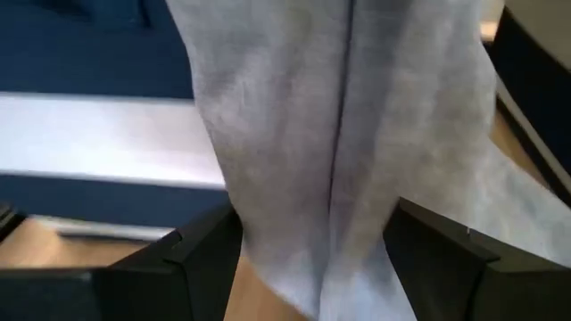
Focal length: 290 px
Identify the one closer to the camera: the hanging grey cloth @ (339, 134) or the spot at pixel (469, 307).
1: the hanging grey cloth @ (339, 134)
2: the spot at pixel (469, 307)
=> 2
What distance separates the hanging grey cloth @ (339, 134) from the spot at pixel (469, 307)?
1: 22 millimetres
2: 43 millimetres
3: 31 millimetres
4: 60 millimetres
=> 4
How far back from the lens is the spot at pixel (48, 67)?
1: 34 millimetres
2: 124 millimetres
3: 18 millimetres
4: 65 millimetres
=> 2
